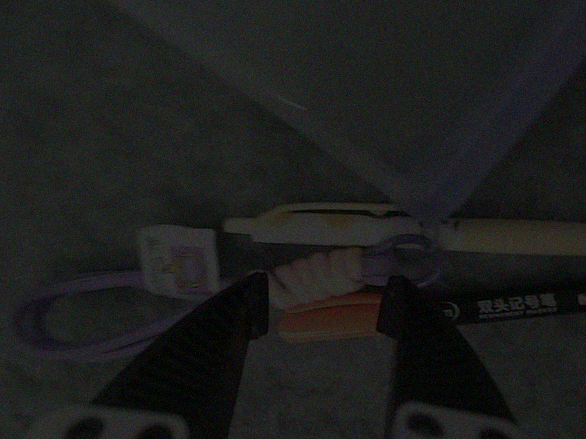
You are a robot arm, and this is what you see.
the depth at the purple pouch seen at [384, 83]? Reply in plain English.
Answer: The purple pouch seen at [384, 83] lies at roughly 13.5 centimetres from the camera.
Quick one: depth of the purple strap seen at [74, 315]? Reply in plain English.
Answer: Relative to the camera, the purple strap seen at [74, 315] sits at a depth of 20.2 centimetres.
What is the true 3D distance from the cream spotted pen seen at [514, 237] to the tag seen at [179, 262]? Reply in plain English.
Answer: The vector from the cream spotted pen seen at [514, 237] to the tag seen at [179, 262] has a length of 12.2 centimetres.
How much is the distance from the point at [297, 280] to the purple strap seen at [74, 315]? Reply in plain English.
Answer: Taking depth into account, the point at [297, 280] and the purple strap seen at [74, 315] are 11.9 centimetres apart.
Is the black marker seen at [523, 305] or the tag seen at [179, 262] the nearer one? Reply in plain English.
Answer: From the camera's viewpoint, the closer of the black marker seen at [523, 305] and the tag seen at [179, 262] is the black marker.
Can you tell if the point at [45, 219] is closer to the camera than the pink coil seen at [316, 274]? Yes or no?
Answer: no
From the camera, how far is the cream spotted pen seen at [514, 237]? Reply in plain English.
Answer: The cream spotted pen seen at [514, 237] lies at roughly 13.7 centimetres from the camera.
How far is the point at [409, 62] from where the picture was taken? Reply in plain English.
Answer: The distance from the camera to the point at [409, 62] is 13.1 centimetres.
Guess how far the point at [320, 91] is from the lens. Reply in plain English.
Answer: The camera sees the point at [320, 91] at a depth of 14.0 centimetres.
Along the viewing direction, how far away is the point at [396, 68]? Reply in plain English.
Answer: In this image, the depth of the point at [396, 68] is roughly 13.3 centimetres.
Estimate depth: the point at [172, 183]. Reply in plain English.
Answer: The estimated depth of the point at [172, 183] from the camera is 16.4 centimetres.
